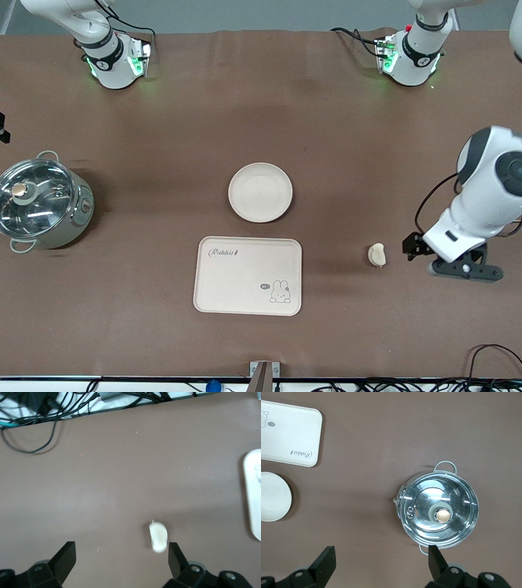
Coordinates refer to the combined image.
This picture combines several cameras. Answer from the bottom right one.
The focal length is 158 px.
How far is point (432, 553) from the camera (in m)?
0.13
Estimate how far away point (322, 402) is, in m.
0.59
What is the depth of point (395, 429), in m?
0.59
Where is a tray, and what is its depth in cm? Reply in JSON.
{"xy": [289, 432], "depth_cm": 60.8}
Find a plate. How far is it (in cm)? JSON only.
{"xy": [273, 497], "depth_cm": 63.8}
